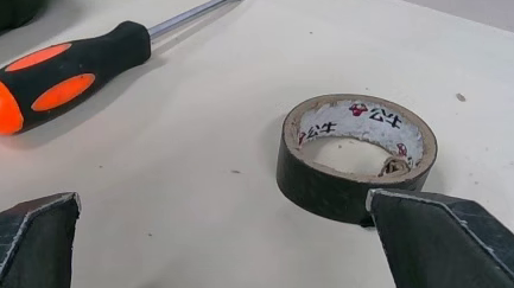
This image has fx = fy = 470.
A gripper closing on the tape roll located at (x=327, y=191) needs an opening of about 4.7cm.
The tape roll located at (x=327, y=191) appears at a camera distance of 14.6cm.
